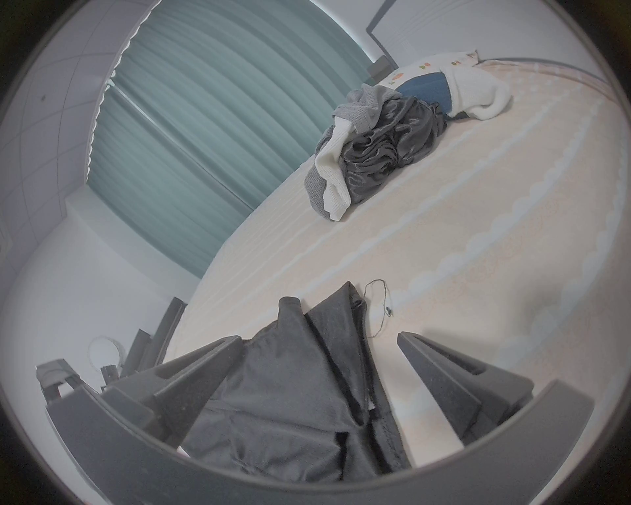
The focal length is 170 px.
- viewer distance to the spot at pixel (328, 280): 20.8 cm
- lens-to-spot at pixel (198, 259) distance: 219.1 cm
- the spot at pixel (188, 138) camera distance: 121.8 cm
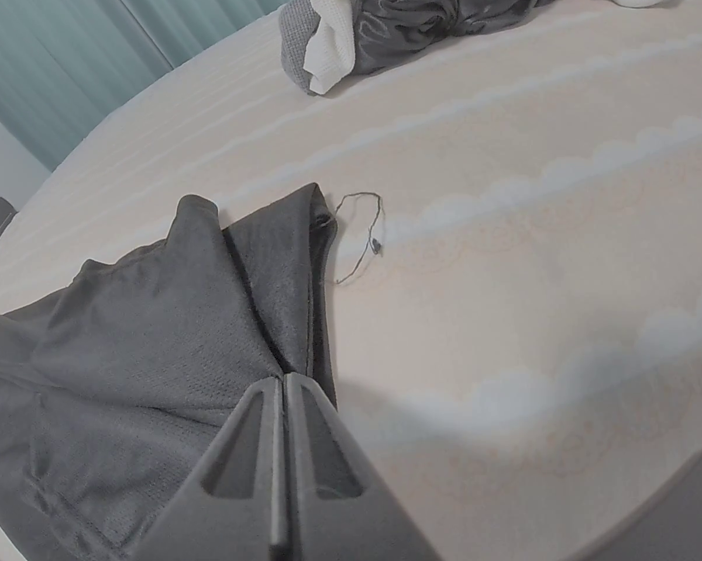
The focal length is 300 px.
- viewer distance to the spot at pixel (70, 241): 28.0 cm
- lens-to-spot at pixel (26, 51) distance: 82.3 cm
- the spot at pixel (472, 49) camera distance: 20.1 cm
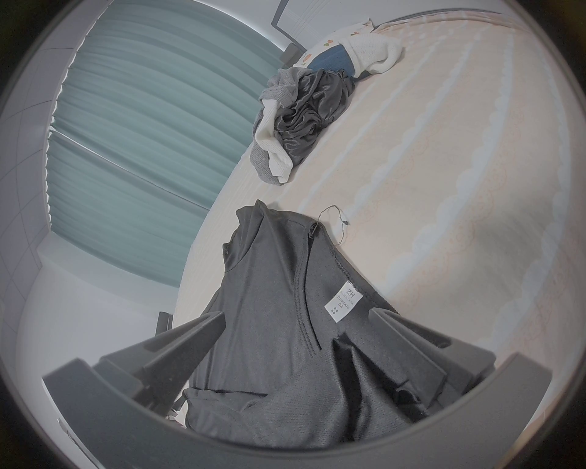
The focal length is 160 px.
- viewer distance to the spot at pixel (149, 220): 149.2 cm
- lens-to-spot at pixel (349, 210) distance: 16.1 cm
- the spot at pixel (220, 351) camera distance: 24.1 cm
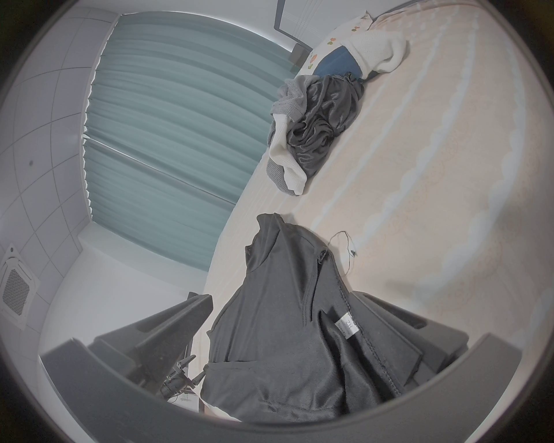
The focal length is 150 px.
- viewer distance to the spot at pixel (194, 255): 237.1 cm
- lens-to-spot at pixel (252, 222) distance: 55.7 cm
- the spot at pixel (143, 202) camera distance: 166.4 cm
